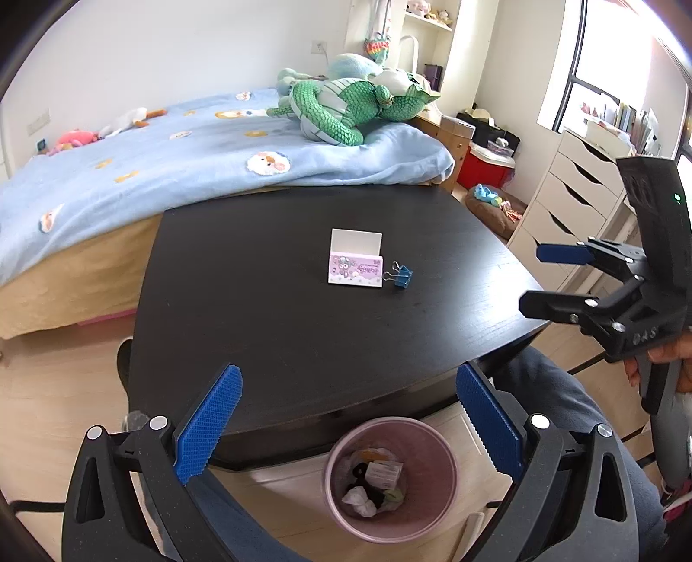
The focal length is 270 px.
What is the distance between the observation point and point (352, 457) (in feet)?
1.536

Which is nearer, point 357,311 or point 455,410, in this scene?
point 357,311

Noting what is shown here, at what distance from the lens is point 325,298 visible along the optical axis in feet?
0.971

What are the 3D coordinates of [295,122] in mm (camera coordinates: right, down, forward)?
(-180, -576, 751)

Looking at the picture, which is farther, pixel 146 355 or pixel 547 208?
pixel 547 208

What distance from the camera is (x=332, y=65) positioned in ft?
1.897

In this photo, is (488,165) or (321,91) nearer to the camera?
(321,91)

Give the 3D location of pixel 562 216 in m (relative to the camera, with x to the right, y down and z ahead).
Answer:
(0.849, -0.305, 0.773)

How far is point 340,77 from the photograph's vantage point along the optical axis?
0.591 m

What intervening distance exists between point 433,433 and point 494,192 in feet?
4.601

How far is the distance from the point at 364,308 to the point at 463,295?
13.9 cm

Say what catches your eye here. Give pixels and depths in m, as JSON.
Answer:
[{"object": "pink bin", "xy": [391, 478], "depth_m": 0.434}, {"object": "small pink-and-white box", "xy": [356, 258], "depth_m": 0.319}, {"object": "green plush toy", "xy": [346, 108], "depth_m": 0.499}, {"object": "bed", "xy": [151, 173], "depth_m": 0.379}, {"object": "blue binder clip", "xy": [402, 276], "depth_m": 0.312}, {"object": "black table", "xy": [277, 320], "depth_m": 0.269}]

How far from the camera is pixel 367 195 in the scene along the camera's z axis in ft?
1.558

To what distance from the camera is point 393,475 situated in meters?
0.438

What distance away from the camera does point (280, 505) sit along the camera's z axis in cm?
41.2

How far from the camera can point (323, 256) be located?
0.343m

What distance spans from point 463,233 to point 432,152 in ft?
0.727

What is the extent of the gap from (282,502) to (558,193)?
4.360 feet
